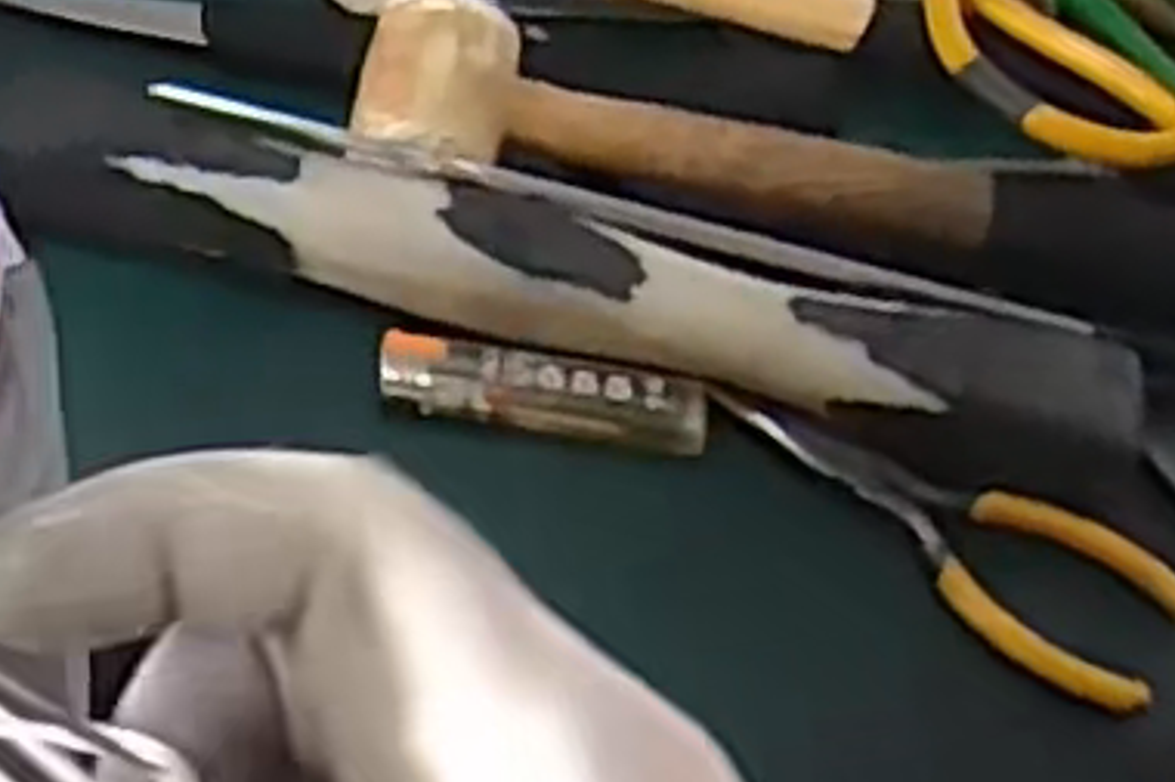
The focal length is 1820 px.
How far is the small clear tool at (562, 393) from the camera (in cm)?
48.0
